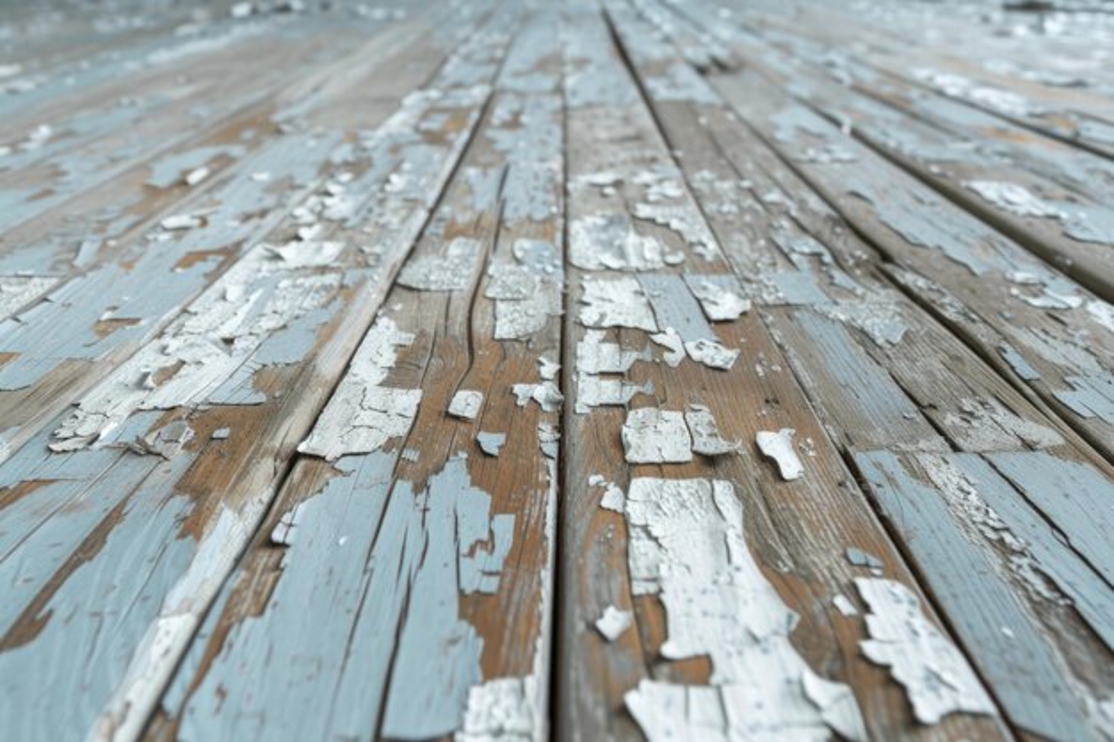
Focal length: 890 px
Taking depth into account, what's the distance between the white paint chip at (919, 653) and the point at (639, 376)? Measure in metres. No need to be exact. Number only.
0.17
How far is the white paint chip at (919, 653) from where the picture was taken? Measure in metres. No need to be exact. Number only.
0.27
At what distance from the camera does the point at (499, 579) appear? Measure in metres. No need to be exact. Number only.
0.30
Would you say the point at (308, 598) or the point at (639, 376) is farther from the camera?
point at (639, 376)
Let me know the depth of the point at (479, 614). Measure in metres. No need to be exact. Number only.
0.29
I want to know how far the point at (308, 598) is from the point at (479, 614). Measure in metres. No need to be exact. Number only.
0.06
